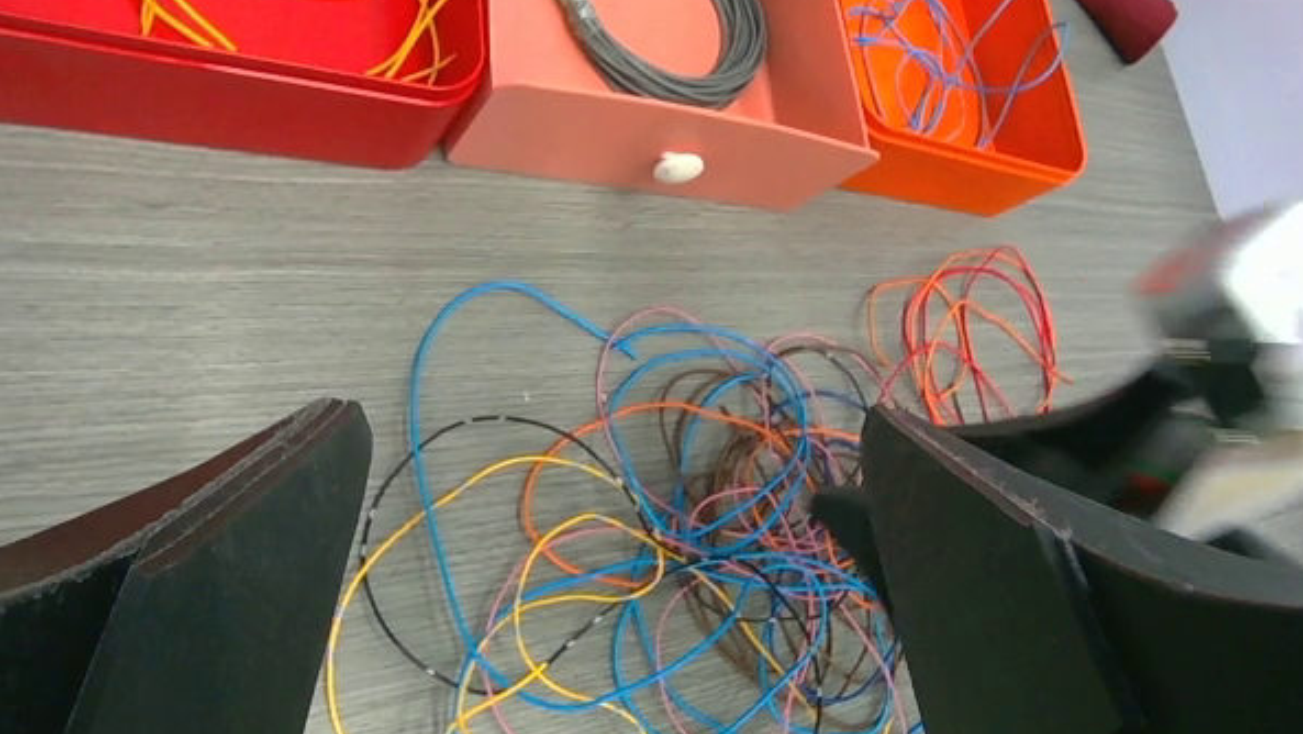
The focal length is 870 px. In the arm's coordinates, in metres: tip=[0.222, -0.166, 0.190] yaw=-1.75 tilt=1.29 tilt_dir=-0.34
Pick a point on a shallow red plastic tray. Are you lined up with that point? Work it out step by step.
Shallow red plastic tray: pixel (38, 42)
Going straight down, the gripper lands at: (359, 543)
Offset right in the image ≈ -0.117 m
Offset up in the image ≈ 0.124 m
Image right, in the arm's axes = (cos(yaw), sin(yaw)) = (cos(-1.75), sin(-1.75)) = (-0.178, -0.984)
Image up, in the arm's axes = (-sin(yaw), cos(yaw)) = (0.984, -0.178)
Move = offset right × image right + offset up × image up = -0.117 × (-0.178, -0.984) + 0.124 × (0.984, -0.178) = (0.143, 0.093) m
Goal = tip + move = (0.222, -0.166) + (0.143, 0.093) = (0.365, -0.073) m
Length of the move = √(0.143² + 0.093²) = 0.171 m
Lined up (within 0.02 m)? 0.171 ≥ 0.02, so no
